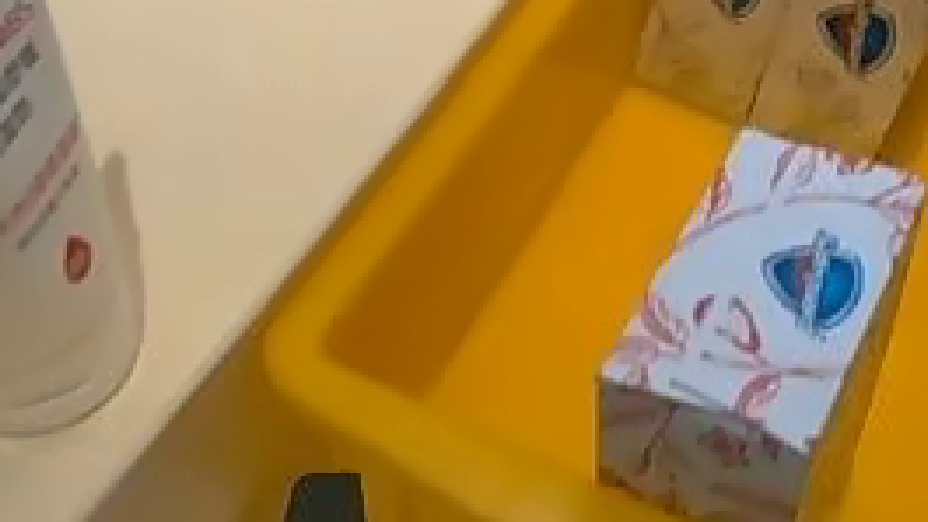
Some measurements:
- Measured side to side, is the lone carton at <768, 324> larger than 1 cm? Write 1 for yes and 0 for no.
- 1
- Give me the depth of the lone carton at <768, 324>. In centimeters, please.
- The lone carton at <768, 324> sits 21.7 cm from the camera.
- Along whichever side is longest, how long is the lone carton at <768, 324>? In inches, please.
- The physical length of the lone carton at <768, 324> comes to roughly 2.6 in.
